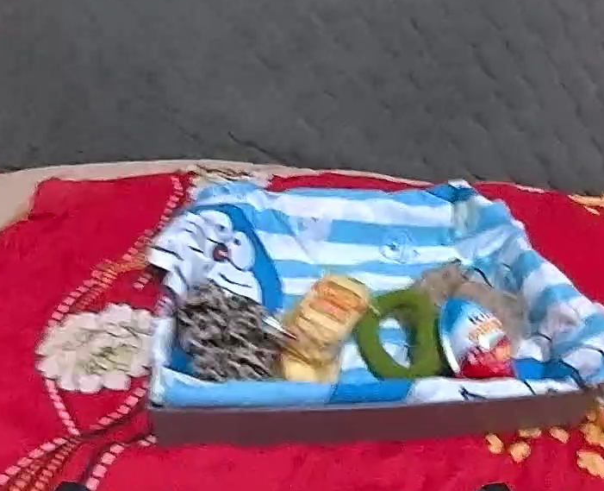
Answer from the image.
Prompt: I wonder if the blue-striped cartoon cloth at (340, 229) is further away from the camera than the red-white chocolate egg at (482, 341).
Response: Yes.

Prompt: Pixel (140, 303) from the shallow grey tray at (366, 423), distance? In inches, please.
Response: That's roughly 8.2 in.

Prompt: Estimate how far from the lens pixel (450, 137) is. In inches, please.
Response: That's 28.5 in.

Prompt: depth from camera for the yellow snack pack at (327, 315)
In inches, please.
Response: Maybe 13.6 in.

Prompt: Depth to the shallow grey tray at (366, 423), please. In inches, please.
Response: Around 12.2 in.

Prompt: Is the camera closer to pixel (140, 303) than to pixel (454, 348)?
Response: No.

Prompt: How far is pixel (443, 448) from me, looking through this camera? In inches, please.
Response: It's roughly 12.4 in from the lens.

